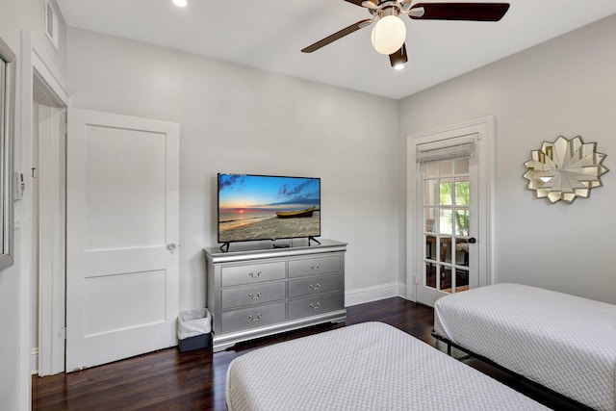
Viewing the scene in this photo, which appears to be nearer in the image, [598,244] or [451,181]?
[598,244]

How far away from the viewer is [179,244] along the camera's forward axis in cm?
287

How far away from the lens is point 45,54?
1.91 meters

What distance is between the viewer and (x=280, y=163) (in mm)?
3436

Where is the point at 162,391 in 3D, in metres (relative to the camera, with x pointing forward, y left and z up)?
(2.12, 1.03, -1.31)

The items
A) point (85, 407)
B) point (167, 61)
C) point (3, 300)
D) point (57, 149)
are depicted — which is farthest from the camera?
point (167, 61)

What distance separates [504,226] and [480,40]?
5.91 ft

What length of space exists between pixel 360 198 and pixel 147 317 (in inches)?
107

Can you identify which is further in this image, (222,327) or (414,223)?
(414,223)

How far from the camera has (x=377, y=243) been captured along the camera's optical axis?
412 centimetres

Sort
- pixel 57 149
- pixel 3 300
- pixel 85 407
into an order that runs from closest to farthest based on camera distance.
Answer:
1. pixel 3 300
2. pixel 85 407
3. pixel 57 149

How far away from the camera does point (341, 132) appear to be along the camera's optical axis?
12.6 ft

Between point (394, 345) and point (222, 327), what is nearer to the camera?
point (394, 345)

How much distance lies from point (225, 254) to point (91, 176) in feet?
4.12

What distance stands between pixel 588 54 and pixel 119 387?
4.52 metres

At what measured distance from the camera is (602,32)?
2426mm

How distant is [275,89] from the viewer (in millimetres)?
3391

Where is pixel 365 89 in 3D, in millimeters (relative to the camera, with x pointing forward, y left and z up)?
(3896, -745, 1503)

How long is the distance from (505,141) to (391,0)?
209 cm

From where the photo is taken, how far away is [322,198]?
3695 mm

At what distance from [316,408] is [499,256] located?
286 centimetres

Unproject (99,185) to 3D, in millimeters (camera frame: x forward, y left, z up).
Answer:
(2477, 1723, 167)

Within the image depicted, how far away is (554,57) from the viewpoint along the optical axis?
2.69m
